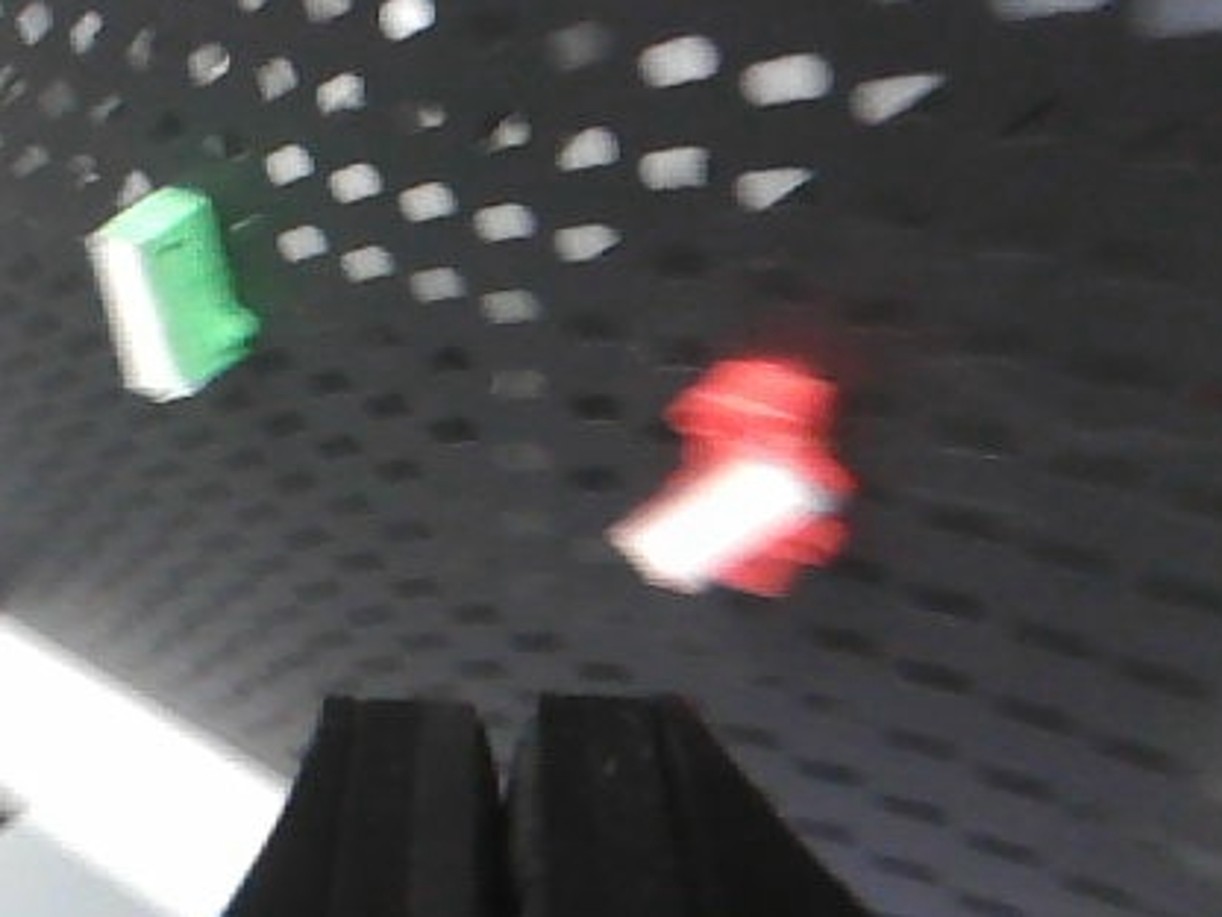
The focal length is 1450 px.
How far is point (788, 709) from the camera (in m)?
0.267
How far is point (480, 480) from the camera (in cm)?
28.8
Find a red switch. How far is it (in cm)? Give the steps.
Position in the image: (747, 515)
Opposite edges: (686, 455), (845, 532)
Span in the image = √((845 - 686)² + (532 - 455)²) = 177 px
Real span ≈ 3.0 cm
Distance from the camera = focal length × real span / span in the image = 1450 × 3.0 / 177 = 24.6 cm
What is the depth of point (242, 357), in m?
0.313
